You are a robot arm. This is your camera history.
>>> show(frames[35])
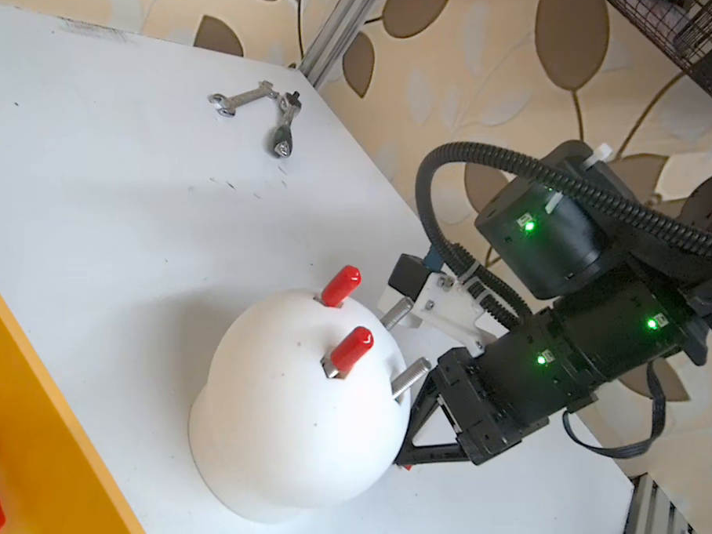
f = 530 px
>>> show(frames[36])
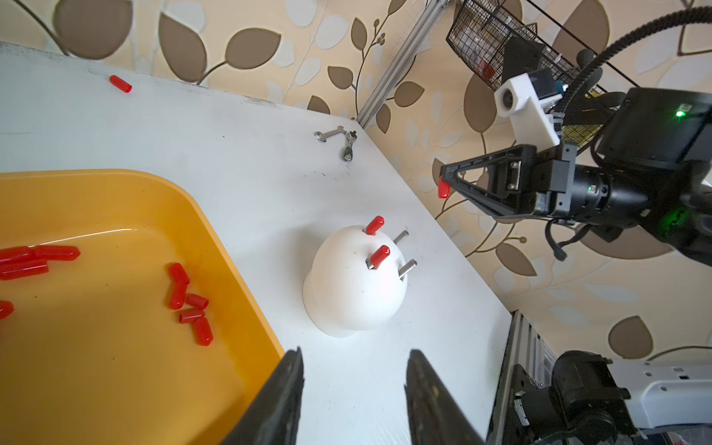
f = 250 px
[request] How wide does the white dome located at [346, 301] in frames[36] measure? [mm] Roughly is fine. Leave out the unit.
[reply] 131
